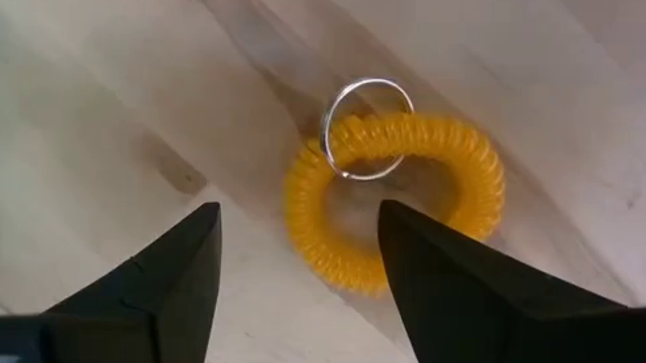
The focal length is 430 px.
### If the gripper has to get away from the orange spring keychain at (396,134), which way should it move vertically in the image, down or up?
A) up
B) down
B)

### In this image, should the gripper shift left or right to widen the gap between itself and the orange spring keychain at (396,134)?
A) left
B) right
A)

